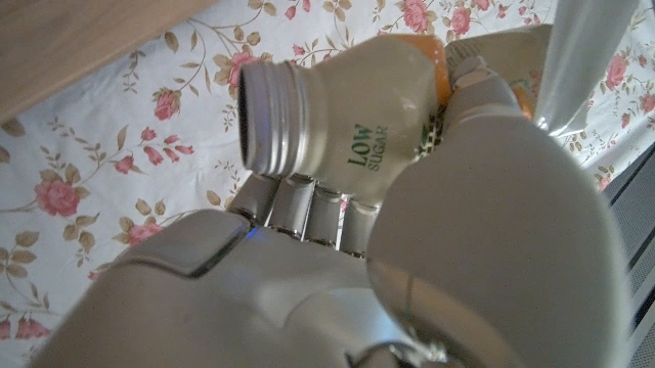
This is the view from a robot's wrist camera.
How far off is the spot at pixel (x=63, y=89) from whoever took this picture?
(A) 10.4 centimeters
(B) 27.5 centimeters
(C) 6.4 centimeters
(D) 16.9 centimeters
B
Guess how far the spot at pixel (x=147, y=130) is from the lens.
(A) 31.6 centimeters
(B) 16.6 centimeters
A
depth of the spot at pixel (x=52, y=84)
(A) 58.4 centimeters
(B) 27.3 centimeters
B
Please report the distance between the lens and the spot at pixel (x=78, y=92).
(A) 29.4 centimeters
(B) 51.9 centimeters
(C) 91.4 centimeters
A
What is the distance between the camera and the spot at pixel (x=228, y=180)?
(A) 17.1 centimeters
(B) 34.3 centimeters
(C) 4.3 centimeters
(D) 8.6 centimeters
B
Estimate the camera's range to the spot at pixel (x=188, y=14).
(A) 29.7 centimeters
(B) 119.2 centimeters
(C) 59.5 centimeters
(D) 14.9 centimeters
A
